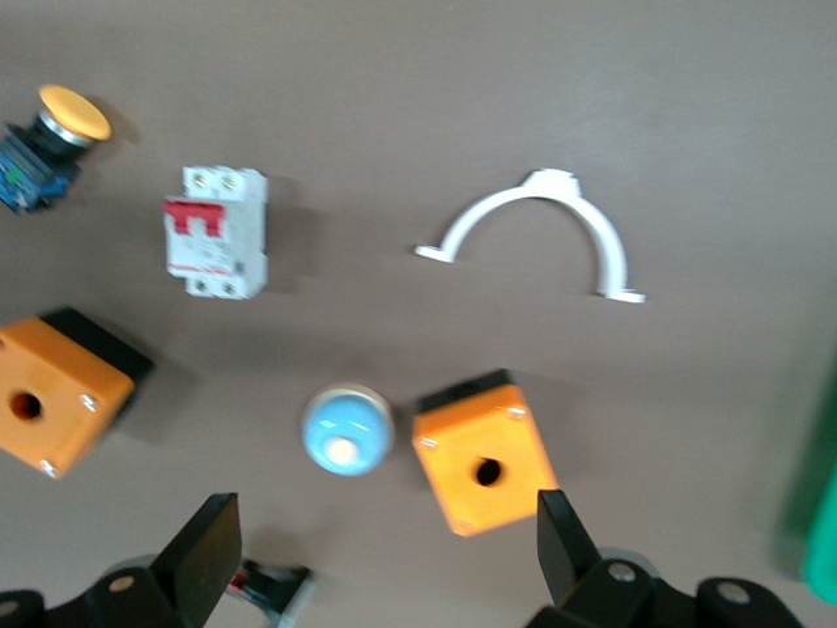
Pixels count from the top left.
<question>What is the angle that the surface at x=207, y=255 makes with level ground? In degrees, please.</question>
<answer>Around 8 deg.</answer>
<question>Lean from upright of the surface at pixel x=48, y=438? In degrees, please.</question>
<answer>Around 89 deg.</answer>
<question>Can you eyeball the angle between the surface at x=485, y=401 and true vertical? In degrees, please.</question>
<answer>Around 2 deg.</answer>
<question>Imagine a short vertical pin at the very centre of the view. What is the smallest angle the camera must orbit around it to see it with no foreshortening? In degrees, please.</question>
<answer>Around 75 deg.</answer>
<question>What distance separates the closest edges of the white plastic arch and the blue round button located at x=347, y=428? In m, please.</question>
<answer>Around 0.105 m.</answer>
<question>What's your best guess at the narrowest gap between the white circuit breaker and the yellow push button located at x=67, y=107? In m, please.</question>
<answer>Around 0.064 m.</answer>
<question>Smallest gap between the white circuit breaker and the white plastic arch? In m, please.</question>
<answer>Around 0.099 m.</answer>
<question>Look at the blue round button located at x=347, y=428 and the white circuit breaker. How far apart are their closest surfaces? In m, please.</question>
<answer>Around 0.086 m.</answer>
